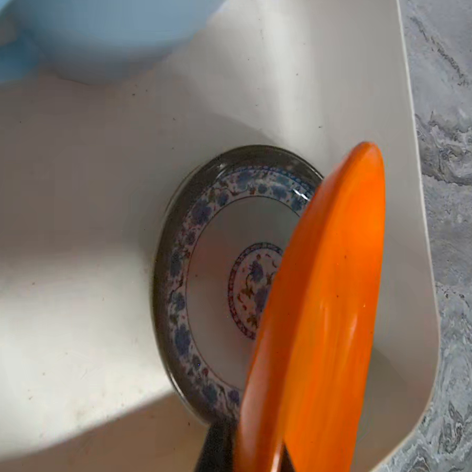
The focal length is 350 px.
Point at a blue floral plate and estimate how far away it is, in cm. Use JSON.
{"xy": [240, 203], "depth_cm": 19.8}
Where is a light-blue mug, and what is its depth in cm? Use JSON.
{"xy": [104, 7], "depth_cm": 10.1}
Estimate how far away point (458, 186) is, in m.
0.40
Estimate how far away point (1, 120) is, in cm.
15.4
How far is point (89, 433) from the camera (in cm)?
17.0
